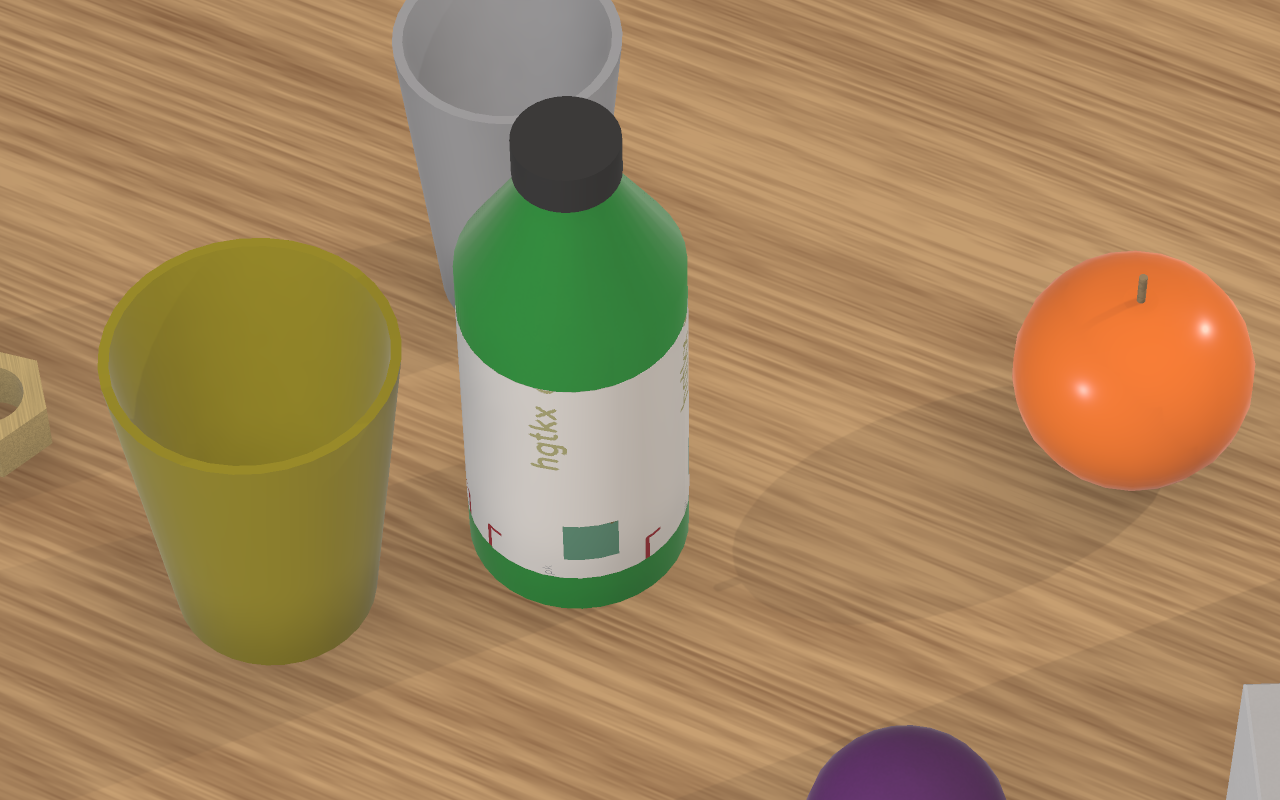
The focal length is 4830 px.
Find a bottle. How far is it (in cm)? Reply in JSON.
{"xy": [573, 367], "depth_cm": 130.7}
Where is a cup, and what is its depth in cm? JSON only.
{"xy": [259, 396], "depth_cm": 138.3}
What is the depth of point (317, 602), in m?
1.359
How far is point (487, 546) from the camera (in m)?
1.394
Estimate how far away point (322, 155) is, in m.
1.503
